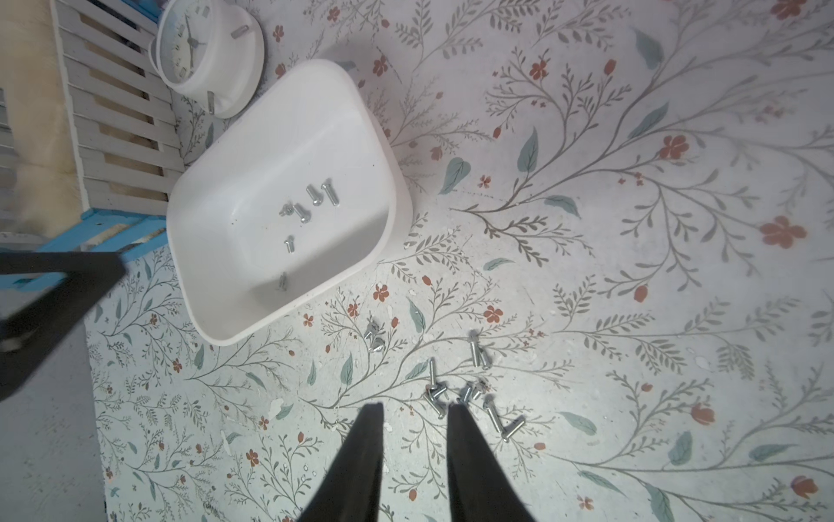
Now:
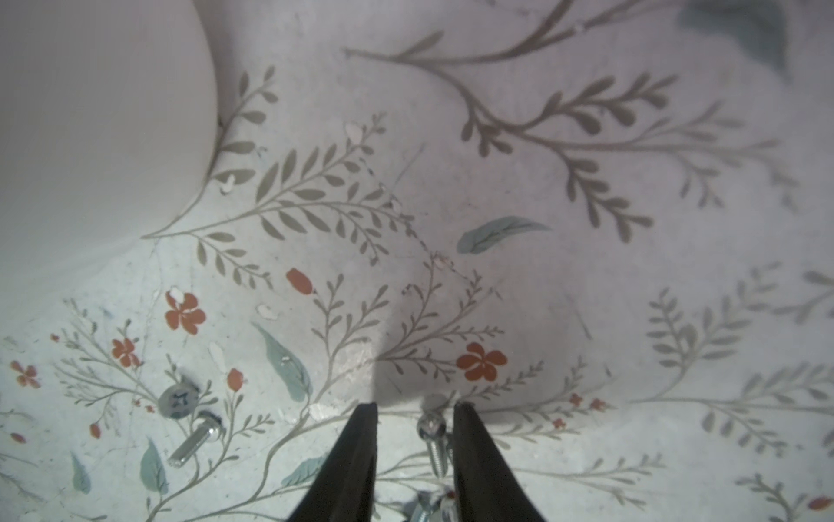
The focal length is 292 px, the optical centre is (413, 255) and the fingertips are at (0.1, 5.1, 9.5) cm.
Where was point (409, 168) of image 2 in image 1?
[467, 241]
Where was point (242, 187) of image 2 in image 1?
[412, 247]
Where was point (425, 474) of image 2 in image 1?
[470, 371]
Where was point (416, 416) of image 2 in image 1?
[467, 339]
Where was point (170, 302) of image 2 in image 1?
[376, 288]
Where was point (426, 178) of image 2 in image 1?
[472, 244]
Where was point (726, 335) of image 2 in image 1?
[583, 302]
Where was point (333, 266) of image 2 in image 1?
[439, 274]
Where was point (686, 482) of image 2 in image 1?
[585, 375]
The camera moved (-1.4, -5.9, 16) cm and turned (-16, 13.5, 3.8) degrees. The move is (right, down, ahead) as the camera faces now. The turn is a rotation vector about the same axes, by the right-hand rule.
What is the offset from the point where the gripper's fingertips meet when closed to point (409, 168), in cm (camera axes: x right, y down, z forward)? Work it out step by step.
Match in image 1: (467, 241)
Lens distortion: small, but non-square pixels can throw off triangulation
Depth ≈ 8.0 cm
Right of the camera ≈ -0.1 cm
Down from the camera ≈ -2.2 cm
Offset = (right, down, depth) − fingertips = (-0.1, -2.2, 8.0) − (0.1, 5.1, 9.5) = (-0.2, -7.3, -1.5) cm
Between the fingers? no
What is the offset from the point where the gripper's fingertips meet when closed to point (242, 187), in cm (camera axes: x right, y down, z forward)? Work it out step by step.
Match in image 1: (412, 247)
Lens distortion: small
With the camera's turn undone = (412, 247) rotated by (16, -13.5, -3.8) degrees = (336, 163)
Shift in x = 336 − 242 = 94 px
Pixels from centre = 336 − 413 = -77 px
Depth = (focal length × move right − pixels from centre × move ahead) ÷ shift = (292 × (-1.4) − (-77) × 16) ÷ 94 = (-408.8 − (-1232)) ÷ 94 = 823.2 ÷ 94 = 8.8 cm
Right of the camera = (x − centre x) × depth ÷ focal length = (242 − 413) × 8.8 ÷ 292 = -5.2 cm
Down from the camera = (y − centre y) × depth ÷ focal length = (187 − 255) × 8.8 ÷ 292 = -2.0 cm
Offset = (right, down, depth) − fingertips = (-5.2, -2.0, 8.8) − (0.1, 5.1, 9.5) = (-5.3, -7.1, -0.7) cm
Between the fingers? no
